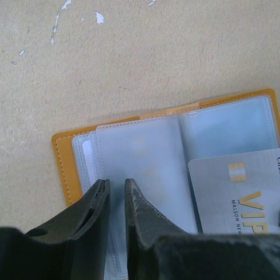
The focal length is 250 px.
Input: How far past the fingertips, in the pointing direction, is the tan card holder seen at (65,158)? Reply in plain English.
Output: Something like 1.8 cm.
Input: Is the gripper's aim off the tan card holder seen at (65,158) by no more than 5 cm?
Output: Yep
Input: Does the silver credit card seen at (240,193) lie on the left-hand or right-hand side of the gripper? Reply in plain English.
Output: Right!
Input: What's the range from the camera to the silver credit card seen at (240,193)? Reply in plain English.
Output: Its depth is about 14.0 cm.
